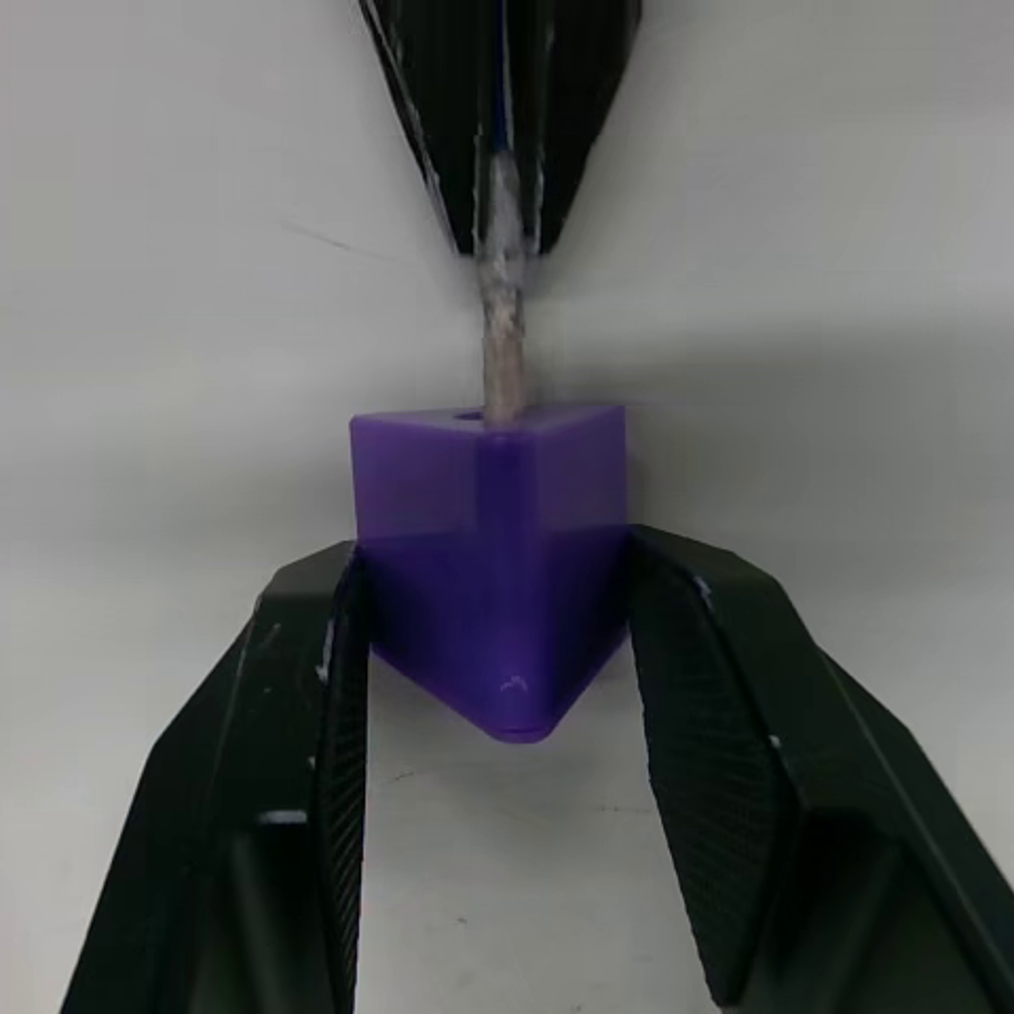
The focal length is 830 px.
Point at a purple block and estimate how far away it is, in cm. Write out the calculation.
Location: (493, 529)
Opposite edges: (487, 428), (497, 739)
Span in the image = √((497 - 487)² + (739 - 428)²) = 311 px
Real span ≈ 3.0 cm
Depth = focal length · real span / span in the image = 830 · 3.0 / 311 = 8.0 cm
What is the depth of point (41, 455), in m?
0.106
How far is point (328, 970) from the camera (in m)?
0.065
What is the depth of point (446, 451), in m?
0.082
